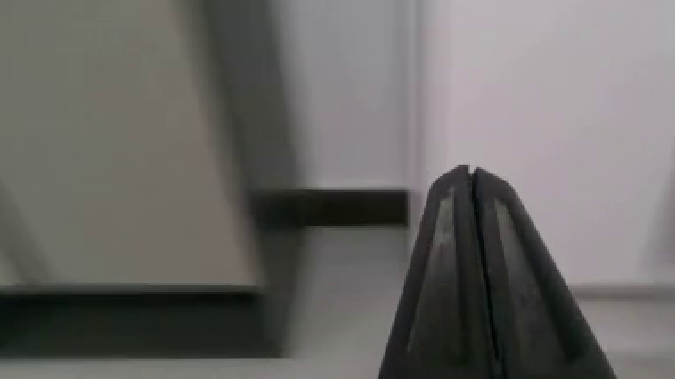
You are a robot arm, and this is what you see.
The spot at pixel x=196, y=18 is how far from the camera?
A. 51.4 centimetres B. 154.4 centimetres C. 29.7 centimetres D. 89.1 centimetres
A

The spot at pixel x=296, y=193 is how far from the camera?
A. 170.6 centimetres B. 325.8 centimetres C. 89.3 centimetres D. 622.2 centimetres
C

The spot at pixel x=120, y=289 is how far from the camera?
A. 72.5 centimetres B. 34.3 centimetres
A

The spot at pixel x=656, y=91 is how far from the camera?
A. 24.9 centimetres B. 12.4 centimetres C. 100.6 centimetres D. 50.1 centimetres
D

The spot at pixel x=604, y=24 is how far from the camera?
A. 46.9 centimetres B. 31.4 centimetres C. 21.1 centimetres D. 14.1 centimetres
A

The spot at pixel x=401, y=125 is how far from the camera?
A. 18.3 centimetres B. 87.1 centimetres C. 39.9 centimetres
B

